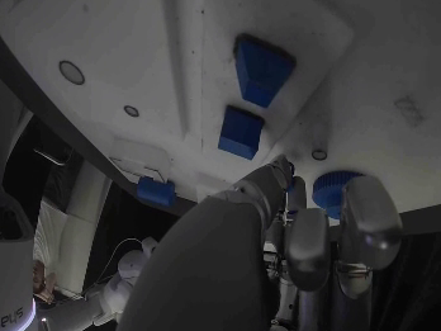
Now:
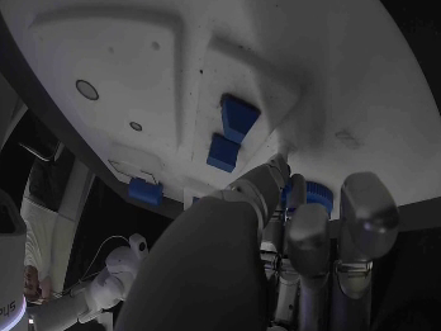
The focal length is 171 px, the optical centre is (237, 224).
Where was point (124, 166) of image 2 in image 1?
[127, 163]
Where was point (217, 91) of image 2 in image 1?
[228, 34]
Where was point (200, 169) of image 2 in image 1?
[213, 161]
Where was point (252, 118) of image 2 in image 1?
[283, 72]
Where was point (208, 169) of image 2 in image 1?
[223, 159]
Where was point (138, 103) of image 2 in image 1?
[127, 76]
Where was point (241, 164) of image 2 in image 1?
[265, 149]
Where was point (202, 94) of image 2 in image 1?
[206, 42]
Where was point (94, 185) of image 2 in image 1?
[112, 188]
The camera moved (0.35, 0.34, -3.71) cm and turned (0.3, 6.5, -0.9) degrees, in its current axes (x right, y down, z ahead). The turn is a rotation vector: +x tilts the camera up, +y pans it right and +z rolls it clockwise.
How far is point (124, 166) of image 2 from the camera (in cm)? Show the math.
In image 1: (127, 163)
Lens distortion: too large to triangulate
Estimated depth ≈ 19.2 cm
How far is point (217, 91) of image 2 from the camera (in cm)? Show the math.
In image 1: (228, 34)
Lens distortion: too large to triangulate
Estimated depth ≈ 8.6 cm
